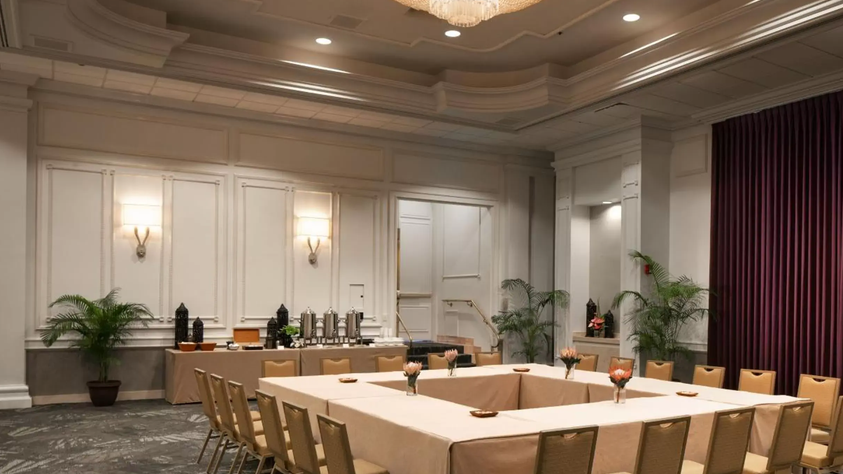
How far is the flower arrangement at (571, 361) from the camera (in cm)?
677.0
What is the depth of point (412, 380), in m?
5.500
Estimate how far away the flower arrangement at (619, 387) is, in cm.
527.3
